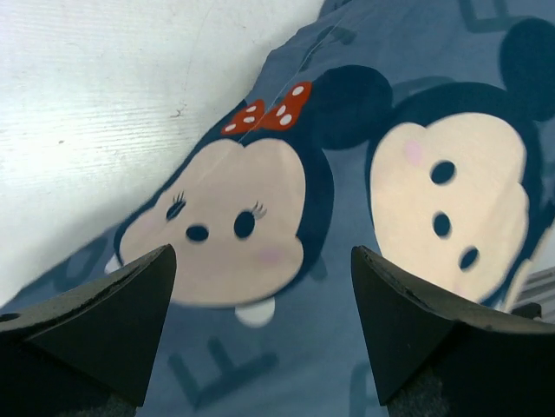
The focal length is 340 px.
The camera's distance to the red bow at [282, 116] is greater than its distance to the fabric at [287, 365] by 2 in.
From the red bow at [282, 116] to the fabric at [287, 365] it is 7 in.
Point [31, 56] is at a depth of 12 in.
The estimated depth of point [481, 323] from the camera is 3 in.
